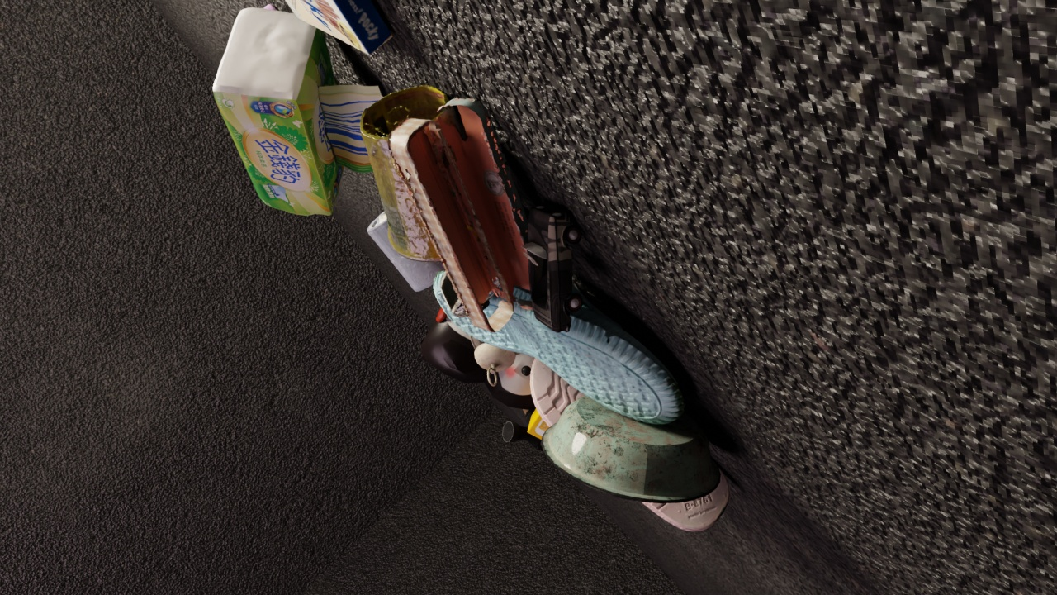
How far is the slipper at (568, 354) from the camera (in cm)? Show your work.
Edges: (434, 279), (682, 404)
Physical span parallel to the image plane ≈ 24.9 cm
Span in the image = √((682 − 434)² + (404 − 279)²) = 278 px
Focal length ≈ 760 px
Depth = focal length × physical span / span in the image = 760 × 24.9 / 278 = 68.1 cm
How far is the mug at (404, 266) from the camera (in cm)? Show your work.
Edges: (368, 226), (432, 282)
Physical span parallel to the image plane ≈ 11.5 cm
Span in the image = √((432 − 368)² + (282 − 226)²) = 85 px
Depth = focal length × physical span / span in the image = 760 × 11.5 / 85 = 102.8 cm
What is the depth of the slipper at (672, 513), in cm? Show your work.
Edges: (529, 384), (726, 505)
Physical span parallel to the image plane ≈ 23.6 cm
Span in the image = √((726 − 529)² + (505 − 384)²) = 231 px
Depth = focal length × physical span / span in the image = 760 × 23.6 / 231 = 77.6 cm
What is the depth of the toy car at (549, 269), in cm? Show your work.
Edges: (554, 208), (553, 331)
Physical span parallel to the image plane ≈ 8.9 cm
Span in the image = √((554 − 553)² + (331 − 208)²) = 123 px
Depth = focal length × physical span / span in the image = 760 × 8.9 / 123 = 55.0 cm
